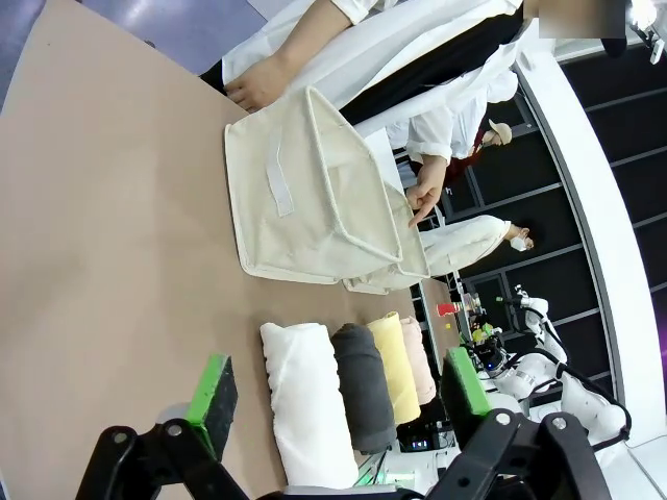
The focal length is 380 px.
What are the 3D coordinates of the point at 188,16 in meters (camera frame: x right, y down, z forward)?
(-0.789, -1.311, 1.661)

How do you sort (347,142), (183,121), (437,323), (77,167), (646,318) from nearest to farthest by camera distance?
1. (77,167)
2. (183,121)
3. (347,142)
4. (437,323)
5. (646,318)

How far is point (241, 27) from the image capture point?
7.192ft

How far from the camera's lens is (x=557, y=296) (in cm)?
357.0

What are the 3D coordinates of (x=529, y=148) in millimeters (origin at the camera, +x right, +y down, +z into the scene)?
(2167, -1186, 3647)

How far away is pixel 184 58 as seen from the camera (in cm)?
160.0

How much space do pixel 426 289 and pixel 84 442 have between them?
2.06m

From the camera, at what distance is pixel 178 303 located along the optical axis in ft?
1.10

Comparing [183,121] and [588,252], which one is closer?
[183,121]

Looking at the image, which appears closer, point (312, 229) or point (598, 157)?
point (312, 229)

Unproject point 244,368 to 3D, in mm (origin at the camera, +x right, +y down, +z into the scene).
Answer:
(-97, 123, 395)

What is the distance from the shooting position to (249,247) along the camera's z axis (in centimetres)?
45.4

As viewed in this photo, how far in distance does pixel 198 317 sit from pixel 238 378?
0.08m

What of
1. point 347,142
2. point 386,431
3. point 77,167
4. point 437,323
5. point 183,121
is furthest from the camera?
point 437,323

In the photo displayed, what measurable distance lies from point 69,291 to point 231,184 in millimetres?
270

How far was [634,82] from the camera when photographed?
3013mm

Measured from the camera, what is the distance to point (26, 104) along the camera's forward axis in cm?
21.6

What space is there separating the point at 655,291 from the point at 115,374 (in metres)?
4.50

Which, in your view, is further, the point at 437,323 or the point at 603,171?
the point at 603,171

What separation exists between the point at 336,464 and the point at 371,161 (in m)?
0.52

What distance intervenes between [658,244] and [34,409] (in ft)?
15.19

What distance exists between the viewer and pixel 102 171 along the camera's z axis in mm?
288

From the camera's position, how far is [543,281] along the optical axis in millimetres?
3642
